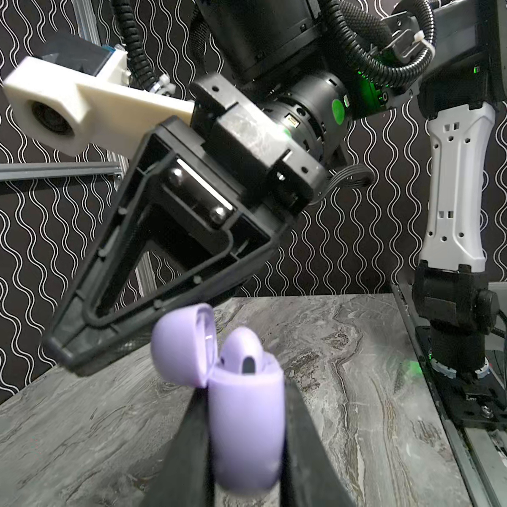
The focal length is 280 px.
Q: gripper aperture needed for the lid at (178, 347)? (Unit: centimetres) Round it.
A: 2
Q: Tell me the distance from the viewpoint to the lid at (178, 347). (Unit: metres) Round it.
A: 0.08
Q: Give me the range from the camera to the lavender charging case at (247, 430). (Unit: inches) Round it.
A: 3
